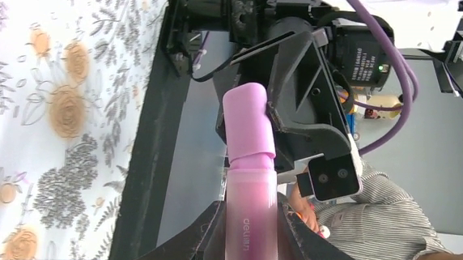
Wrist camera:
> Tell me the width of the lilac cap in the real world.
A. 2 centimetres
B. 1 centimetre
A
